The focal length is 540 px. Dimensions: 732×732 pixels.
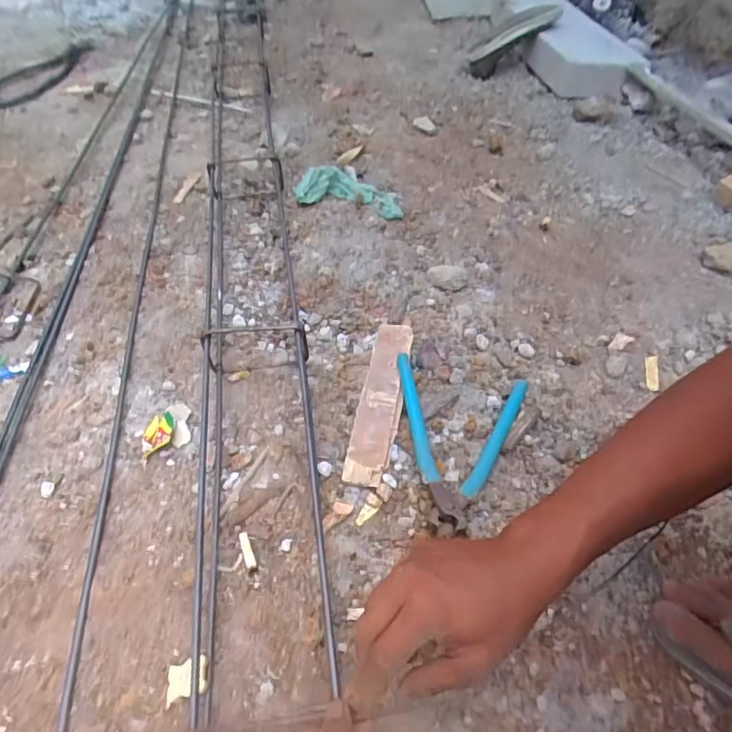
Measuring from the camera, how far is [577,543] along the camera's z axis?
363 millimetres

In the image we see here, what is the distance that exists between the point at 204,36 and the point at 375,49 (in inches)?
24.78

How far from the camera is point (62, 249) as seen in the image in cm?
81.7

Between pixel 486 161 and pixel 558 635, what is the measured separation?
0.82 meters

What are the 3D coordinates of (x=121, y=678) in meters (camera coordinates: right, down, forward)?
(-0.195, 0.249, 0.427)

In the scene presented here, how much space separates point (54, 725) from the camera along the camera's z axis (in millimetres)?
408

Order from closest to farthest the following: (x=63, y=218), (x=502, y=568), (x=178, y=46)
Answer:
(x=502, y=568) → (x=63, y=218) → (x=178, y=46)

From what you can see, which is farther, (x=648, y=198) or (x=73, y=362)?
(x=648, y=198)

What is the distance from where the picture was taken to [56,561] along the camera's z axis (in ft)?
1.61

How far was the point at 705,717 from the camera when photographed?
43.3 cm

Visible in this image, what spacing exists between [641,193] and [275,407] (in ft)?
2.53

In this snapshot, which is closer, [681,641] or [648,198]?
[681,641]

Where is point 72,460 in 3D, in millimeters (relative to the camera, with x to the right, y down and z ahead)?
(-313, 100, 570)

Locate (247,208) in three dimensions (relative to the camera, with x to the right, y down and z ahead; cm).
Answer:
(-20.5, -27.2, 92.5)

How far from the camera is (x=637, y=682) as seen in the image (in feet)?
1.47

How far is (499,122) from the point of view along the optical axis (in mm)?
1108

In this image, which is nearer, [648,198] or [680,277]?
[680,277]

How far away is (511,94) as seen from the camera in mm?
1136

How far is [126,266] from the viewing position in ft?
2.57

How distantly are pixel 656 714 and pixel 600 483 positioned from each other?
0.22 meters

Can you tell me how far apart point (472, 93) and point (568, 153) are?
0.876ft

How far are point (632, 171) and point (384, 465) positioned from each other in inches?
31.54

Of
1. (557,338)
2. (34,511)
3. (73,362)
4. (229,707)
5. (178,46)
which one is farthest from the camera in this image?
(178,46)
